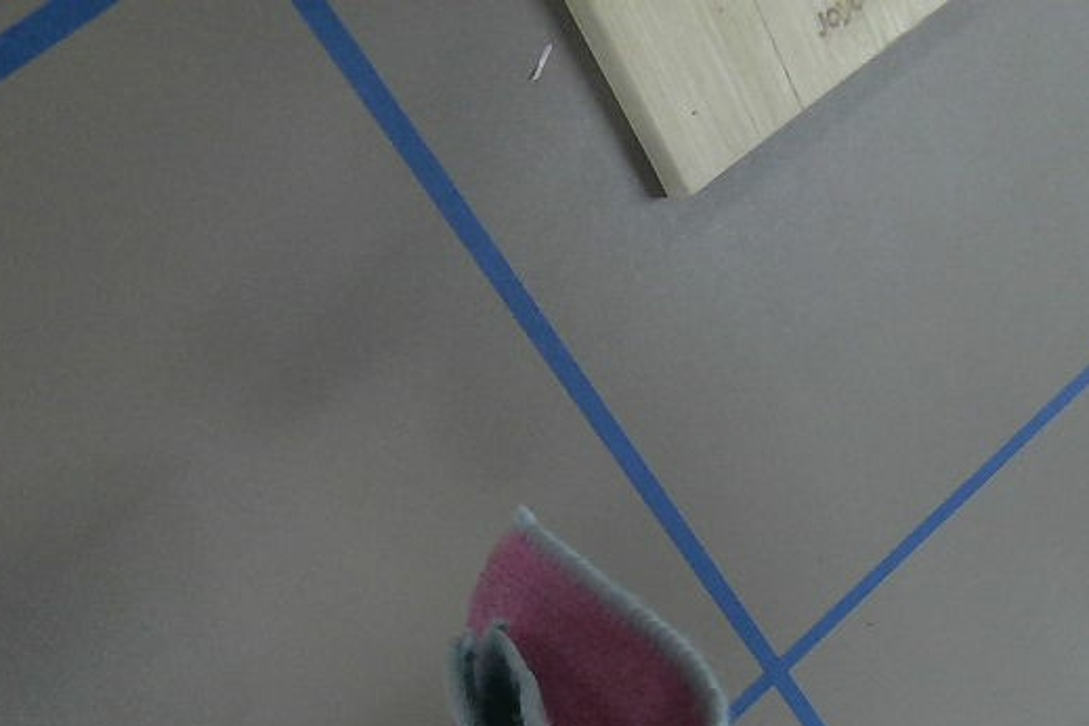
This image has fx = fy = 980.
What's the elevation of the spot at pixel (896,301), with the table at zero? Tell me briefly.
The spot at pixel (896,301) is 0.0 cm above the table.

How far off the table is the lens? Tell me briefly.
The camera is 36.5 cm above the table.

